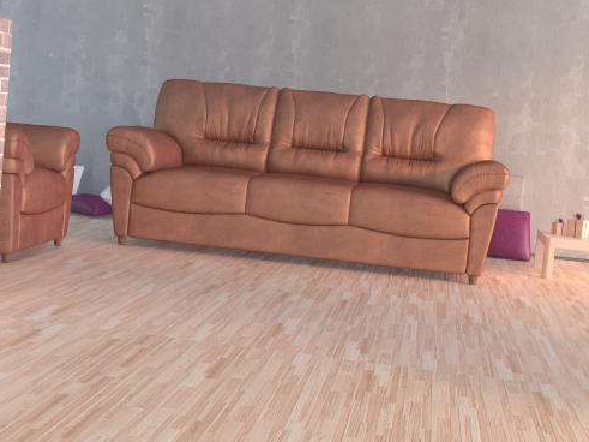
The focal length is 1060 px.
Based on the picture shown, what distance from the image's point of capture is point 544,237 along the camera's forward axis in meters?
6.27

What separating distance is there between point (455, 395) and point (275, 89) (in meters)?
3.58

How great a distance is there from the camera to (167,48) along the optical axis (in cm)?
748

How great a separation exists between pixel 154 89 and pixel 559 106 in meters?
2.80

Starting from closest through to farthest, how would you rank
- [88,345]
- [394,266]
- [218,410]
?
[218,410]
[88,345]
[394,266]

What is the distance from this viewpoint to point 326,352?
3.66m

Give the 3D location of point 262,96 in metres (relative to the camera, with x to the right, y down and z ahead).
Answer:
(-0.20, -0.76, 6.47)

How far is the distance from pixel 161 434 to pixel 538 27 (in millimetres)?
5287

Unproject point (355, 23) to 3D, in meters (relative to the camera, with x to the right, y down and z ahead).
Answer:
(0.42, -1.36, 7.30)

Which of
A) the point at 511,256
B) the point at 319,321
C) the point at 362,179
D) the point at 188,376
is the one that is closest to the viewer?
the point at 188,376

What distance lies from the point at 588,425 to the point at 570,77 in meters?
4.49

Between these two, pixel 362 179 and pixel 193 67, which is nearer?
pixel 362 179

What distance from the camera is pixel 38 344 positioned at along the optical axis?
3.37m

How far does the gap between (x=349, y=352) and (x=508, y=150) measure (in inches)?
152

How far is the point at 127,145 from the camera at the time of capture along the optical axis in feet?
19.0

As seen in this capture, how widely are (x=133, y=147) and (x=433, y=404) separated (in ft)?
10.2

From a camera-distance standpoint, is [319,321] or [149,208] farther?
[149,208]

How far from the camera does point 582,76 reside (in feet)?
23.4

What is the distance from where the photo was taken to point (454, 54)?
723 centimetres

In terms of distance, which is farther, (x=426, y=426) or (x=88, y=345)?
(x=88, y=345)

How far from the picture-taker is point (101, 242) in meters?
5.91

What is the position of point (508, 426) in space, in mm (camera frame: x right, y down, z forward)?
(585, 564, 2949)

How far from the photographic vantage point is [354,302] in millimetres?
4737
